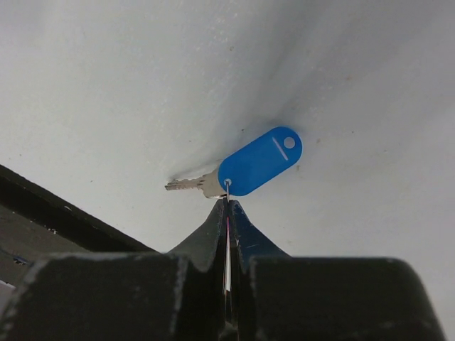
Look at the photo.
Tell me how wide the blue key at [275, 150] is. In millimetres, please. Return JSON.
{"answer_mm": 23}
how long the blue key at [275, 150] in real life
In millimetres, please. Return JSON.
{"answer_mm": 49}
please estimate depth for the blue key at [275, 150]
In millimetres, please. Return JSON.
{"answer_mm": 147}
